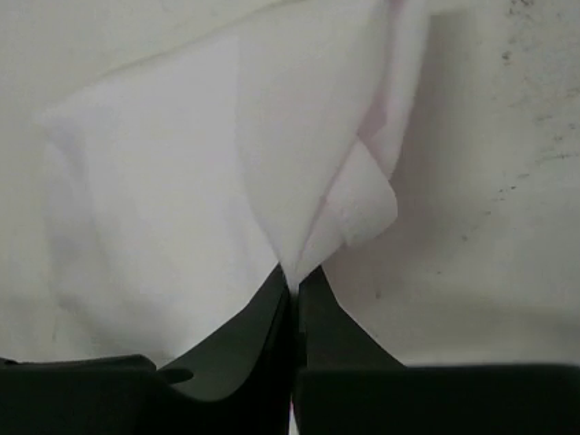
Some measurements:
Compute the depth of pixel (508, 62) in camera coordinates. 0.161 m
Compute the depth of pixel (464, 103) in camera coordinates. 0.174 m
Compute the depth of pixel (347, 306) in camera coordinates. 0.225 m
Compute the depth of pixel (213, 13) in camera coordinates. 0.266 m
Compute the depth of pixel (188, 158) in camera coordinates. 0.284 m
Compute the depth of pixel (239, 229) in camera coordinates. 0.264 m
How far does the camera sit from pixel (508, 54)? 0.161 m
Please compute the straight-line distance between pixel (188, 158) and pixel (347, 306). 0.118 m
